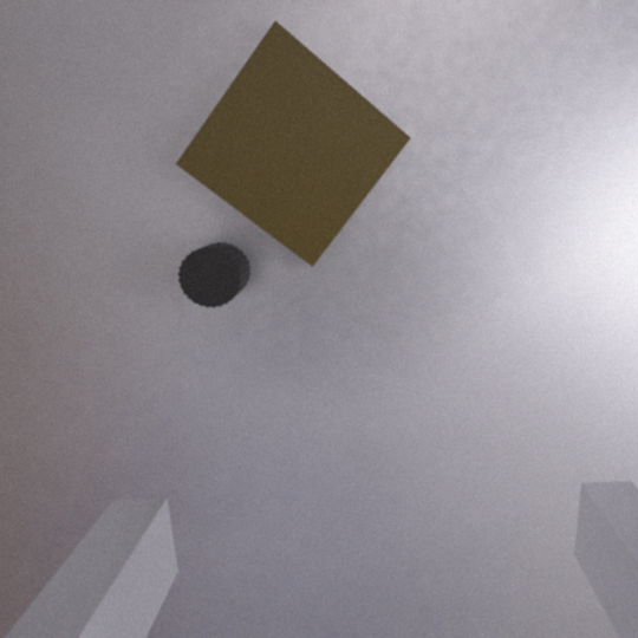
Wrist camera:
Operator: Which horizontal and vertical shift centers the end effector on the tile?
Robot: Left: 0.028 metres; up: 0.092 metres
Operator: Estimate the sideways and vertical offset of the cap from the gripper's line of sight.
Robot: Left: 0.056 metres; up: 0.048 metres
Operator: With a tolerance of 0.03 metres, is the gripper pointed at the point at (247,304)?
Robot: No
